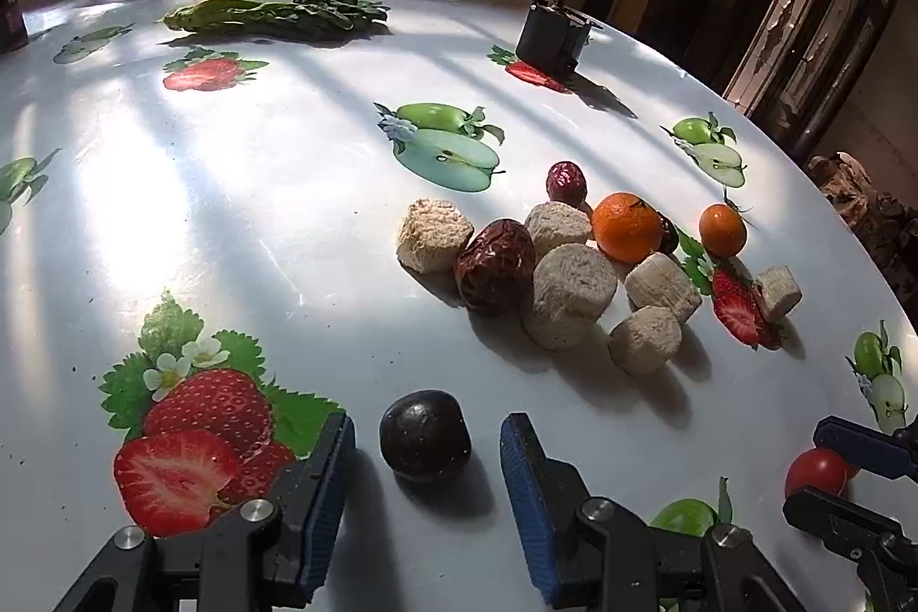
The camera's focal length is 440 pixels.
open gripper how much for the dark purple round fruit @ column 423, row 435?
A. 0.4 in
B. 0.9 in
B.
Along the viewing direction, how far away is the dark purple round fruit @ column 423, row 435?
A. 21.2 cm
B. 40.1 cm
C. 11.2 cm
C.
